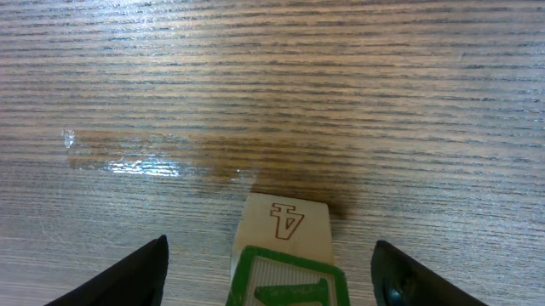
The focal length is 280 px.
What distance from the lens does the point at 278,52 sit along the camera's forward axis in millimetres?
84

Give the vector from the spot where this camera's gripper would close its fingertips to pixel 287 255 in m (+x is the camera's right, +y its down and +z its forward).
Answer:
(0.006, -0.003, -0.011)

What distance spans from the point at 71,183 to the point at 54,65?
0.165 ft

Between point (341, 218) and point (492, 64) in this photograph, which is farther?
point (341, 218)

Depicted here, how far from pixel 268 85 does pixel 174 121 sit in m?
0.037

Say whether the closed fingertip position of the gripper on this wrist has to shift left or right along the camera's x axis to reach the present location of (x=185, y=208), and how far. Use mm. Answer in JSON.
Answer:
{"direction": "left", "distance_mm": 35}

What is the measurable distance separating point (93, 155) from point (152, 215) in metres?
0.034

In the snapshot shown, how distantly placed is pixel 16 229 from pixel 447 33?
0.651 feet

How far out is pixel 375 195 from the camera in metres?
0.102

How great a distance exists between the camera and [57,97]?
3.97 inches

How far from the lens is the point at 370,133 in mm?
92

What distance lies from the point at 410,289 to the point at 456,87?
2.33 inches

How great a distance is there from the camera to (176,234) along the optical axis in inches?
4.84

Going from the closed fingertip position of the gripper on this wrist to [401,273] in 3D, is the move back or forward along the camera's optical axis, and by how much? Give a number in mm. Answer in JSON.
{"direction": "back", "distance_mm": 21}

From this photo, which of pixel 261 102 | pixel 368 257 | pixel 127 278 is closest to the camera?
pixel 127 278

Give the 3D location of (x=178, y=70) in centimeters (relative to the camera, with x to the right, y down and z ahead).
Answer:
(-3.0, -2.7, 9.1)

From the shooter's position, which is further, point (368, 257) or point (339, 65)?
point (368, 257)

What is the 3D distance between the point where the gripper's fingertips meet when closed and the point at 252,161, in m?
0.033

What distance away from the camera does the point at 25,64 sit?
97mm

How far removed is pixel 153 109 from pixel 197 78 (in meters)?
0.021

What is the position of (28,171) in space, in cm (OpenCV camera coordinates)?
(-10.4, 0.8, 11.8)

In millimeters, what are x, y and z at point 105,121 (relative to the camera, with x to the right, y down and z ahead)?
(-62, -12, 103)

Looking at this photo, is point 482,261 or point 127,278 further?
point 482,261

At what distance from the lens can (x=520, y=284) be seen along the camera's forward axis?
111 millimetres

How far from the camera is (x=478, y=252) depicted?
10.7cm

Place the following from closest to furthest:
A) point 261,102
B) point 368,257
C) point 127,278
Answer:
point 127,278 → point 261,102 → point 368,257

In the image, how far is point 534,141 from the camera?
8.6cm
